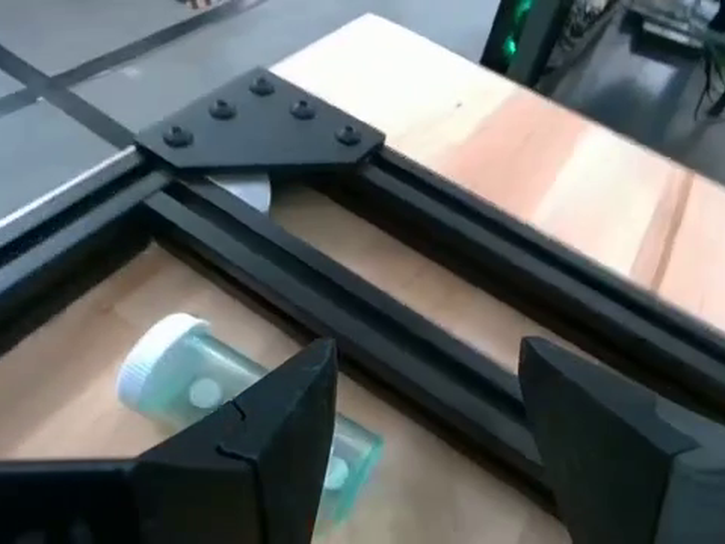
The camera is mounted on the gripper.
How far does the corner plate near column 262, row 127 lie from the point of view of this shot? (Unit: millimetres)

172 mm

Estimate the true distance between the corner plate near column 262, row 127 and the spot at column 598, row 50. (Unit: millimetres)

2229 mm

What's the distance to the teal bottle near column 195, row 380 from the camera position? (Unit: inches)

4.8 in

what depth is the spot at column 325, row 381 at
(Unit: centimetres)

9.0 cm

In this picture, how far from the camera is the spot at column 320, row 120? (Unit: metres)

0.178 m

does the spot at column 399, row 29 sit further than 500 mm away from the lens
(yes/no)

no

